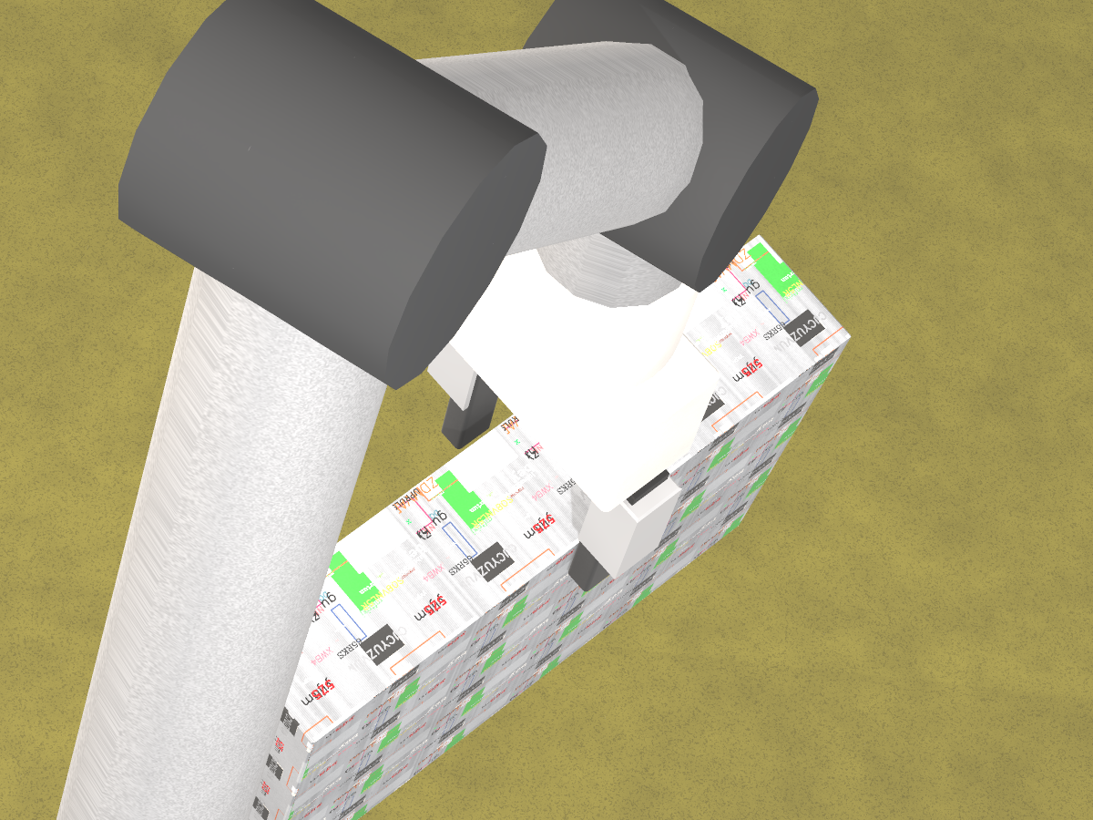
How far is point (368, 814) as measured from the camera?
8.929 feet

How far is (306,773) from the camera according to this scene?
132.5 centimetres

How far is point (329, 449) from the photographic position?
3.027ft

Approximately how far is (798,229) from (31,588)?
0.845 m

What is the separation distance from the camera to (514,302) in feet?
3.913

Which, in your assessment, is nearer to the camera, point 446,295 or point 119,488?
point 446,295

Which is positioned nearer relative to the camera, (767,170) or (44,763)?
(767,170)

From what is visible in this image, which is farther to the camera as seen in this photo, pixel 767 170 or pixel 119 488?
pixel 119 488

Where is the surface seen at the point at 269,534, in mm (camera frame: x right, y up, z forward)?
(-74, -33, 943)

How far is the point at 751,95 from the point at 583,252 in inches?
3.54

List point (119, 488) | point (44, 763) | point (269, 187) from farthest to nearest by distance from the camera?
point (119, 488) > point (44, 763) > point (269, 187)

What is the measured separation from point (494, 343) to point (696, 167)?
0.644ft

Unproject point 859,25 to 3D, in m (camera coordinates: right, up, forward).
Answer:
(0.307, 0.377, 3.441)

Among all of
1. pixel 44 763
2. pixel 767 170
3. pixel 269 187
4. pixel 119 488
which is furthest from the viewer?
pixel 119 488

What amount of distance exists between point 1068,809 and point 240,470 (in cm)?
204.7

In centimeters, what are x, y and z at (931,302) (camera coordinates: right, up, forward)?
(35.3, 9.9, 322.0)

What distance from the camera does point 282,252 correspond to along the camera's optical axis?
33.61 inches

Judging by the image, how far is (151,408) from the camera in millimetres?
2929

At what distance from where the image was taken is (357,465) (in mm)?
947

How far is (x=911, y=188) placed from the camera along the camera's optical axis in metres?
3.310

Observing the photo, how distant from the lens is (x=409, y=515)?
1.329m

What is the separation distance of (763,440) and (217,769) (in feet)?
1.525

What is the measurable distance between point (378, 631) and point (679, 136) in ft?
1.054
